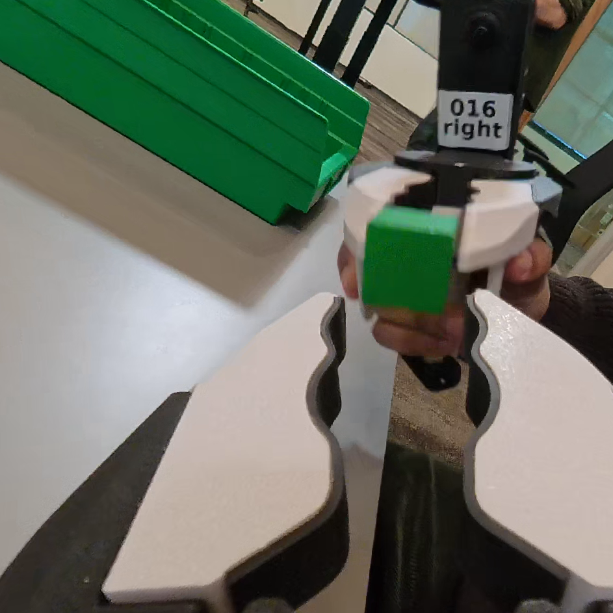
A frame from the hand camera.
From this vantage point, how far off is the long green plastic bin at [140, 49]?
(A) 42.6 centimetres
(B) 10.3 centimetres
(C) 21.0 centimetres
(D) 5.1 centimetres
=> A
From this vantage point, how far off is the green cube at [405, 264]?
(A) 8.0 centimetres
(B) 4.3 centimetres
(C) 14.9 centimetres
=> C
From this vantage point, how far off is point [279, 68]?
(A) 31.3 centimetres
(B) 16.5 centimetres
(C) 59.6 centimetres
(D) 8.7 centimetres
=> C
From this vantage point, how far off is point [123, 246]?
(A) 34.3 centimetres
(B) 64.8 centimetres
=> A
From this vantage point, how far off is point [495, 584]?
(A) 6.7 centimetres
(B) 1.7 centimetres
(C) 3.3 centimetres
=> A
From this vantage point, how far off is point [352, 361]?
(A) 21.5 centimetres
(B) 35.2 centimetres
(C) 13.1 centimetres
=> B
